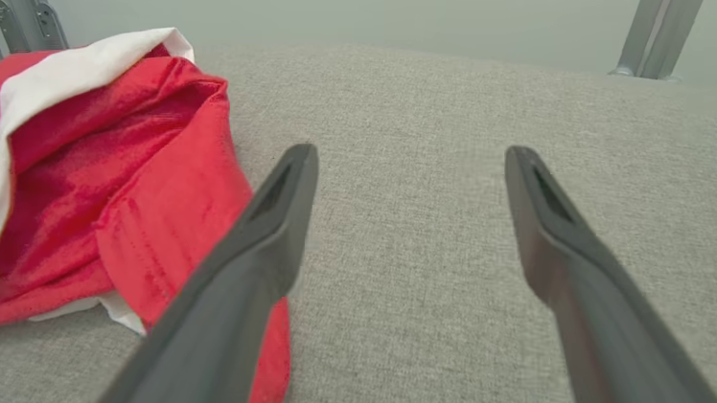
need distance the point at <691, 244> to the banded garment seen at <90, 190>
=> I get 288 mm.
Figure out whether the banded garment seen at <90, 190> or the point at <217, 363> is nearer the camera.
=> The closer one is the point at <217, 363>.
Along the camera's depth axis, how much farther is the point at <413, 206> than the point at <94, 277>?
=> 46 mm more distance.
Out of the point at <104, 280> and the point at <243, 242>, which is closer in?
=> The point at <243, 242> is nearer the lens.
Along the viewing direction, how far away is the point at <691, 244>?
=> It's 224 mm away.
